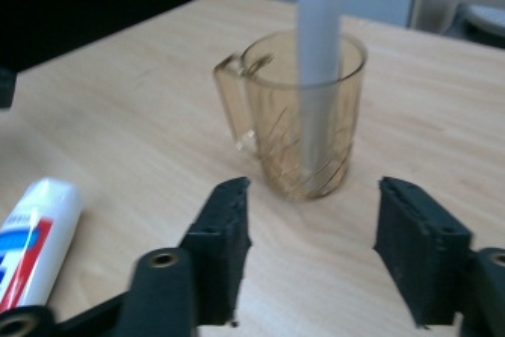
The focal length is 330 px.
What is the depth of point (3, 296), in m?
0.183
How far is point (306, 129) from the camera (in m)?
0.205
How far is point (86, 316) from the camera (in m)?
0.060
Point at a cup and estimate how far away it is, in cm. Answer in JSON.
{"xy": [292, 118], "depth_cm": 20.0}
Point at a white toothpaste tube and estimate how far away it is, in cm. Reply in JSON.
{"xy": [12, 280], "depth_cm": 18.8}
